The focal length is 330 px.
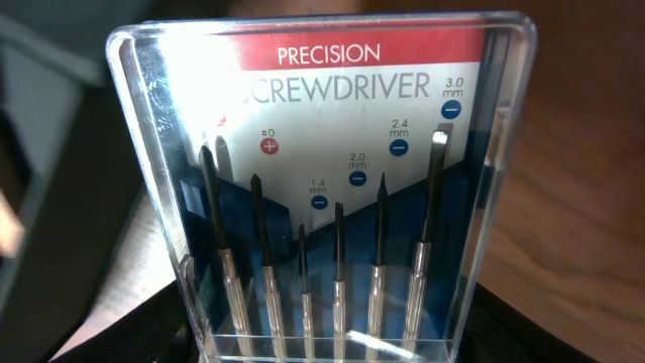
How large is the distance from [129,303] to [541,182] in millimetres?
268

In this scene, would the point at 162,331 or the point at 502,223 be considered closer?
the point at 162,331

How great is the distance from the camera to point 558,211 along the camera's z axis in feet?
0.646

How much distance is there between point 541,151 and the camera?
0.605 ft

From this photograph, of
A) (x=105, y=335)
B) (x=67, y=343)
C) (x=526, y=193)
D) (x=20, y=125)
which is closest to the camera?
(x=105, y=335)

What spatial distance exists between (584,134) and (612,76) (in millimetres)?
32

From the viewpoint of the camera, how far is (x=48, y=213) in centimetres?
11.0

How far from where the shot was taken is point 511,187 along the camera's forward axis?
0.627 ft

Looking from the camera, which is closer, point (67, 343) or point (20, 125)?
point (20, 125)

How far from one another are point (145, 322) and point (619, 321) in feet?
0.966

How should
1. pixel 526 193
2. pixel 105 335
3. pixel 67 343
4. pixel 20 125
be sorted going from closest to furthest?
pixel 105 335, pixel 20 125, pixel 526 193, pixel 67 343

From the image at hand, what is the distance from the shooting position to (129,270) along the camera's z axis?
0.205 meters

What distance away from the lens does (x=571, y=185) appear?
0.191 meters

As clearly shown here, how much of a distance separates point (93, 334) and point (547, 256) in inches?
11.99

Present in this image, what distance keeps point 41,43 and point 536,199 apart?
0.234m

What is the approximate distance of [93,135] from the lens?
0.109 meters

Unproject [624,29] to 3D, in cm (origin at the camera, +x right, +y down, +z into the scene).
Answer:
(15.2, -7.6, 16.5)

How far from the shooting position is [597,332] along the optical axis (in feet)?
0.746

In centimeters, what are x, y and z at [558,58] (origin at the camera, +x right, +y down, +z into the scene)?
(12.2, -6.3, 16.8)

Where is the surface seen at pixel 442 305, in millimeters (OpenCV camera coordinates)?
(26, 27, 71)

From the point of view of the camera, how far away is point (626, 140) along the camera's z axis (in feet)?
0.601
